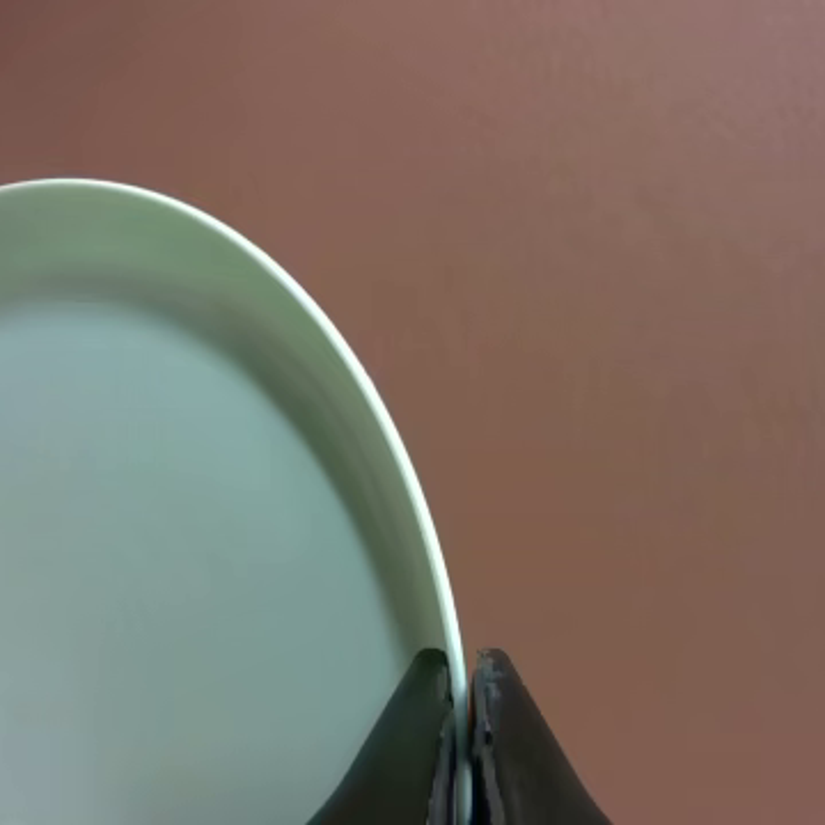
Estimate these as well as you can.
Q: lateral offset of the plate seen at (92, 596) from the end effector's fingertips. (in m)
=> Left: 0.060m
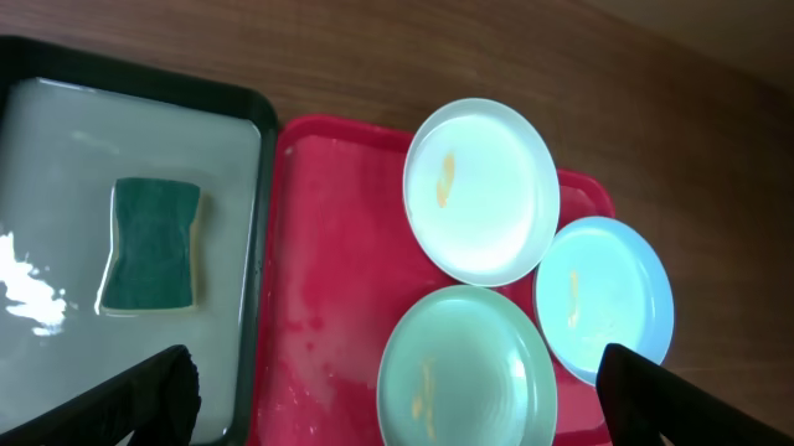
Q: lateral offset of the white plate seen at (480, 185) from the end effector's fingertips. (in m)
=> Right: 0.087m
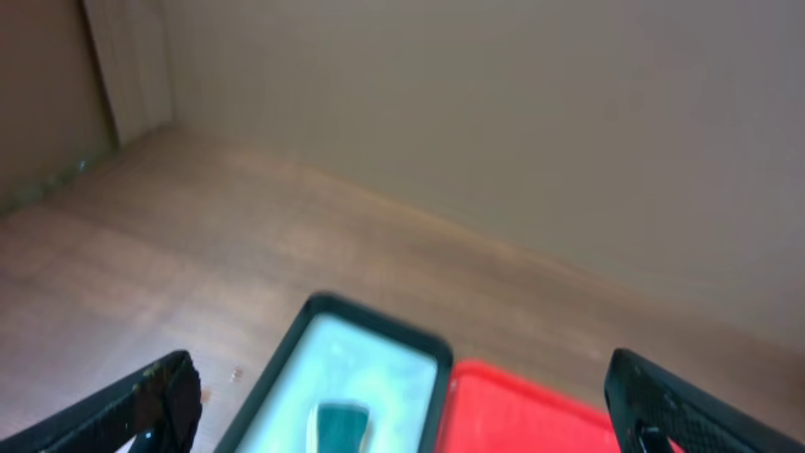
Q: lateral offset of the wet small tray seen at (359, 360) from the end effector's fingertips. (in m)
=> Left: 0.053m
